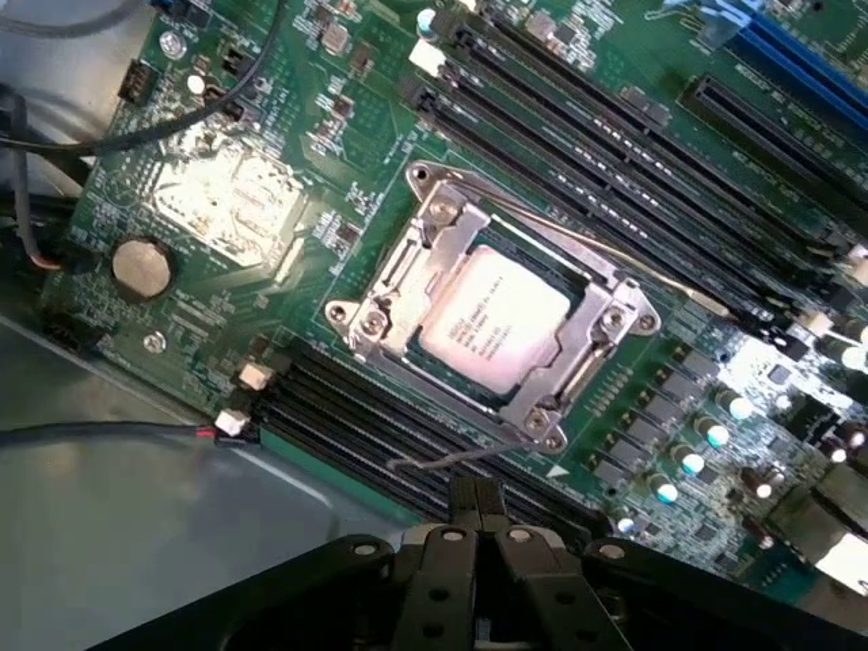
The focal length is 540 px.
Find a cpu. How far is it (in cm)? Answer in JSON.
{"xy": [492, 318], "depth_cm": 18.1}
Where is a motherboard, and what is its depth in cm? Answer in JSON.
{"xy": [346, 204], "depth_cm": 18.0}
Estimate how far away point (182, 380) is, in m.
0.201
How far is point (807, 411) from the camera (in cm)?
19.2
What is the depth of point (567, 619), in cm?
7.6
